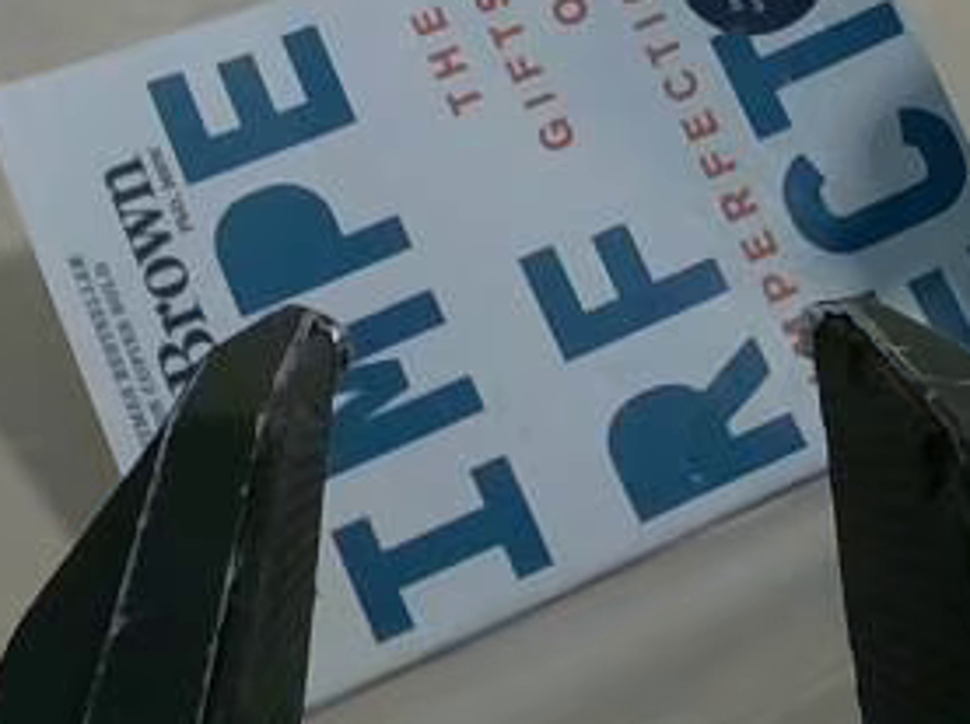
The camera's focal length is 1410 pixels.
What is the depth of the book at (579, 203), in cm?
32.0
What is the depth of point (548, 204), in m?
0.322
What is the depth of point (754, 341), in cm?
31.8
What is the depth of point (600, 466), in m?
0.308
